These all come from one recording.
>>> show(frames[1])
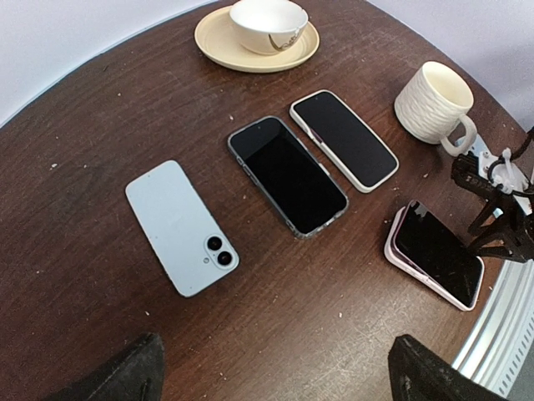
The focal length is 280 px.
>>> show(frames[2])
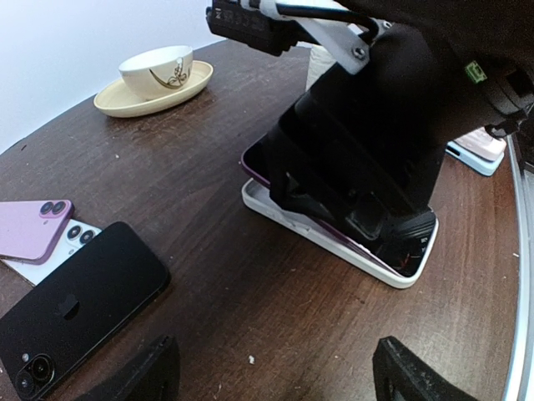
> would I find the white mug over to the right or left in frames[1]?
right
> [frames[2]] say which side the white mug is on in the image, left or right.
left
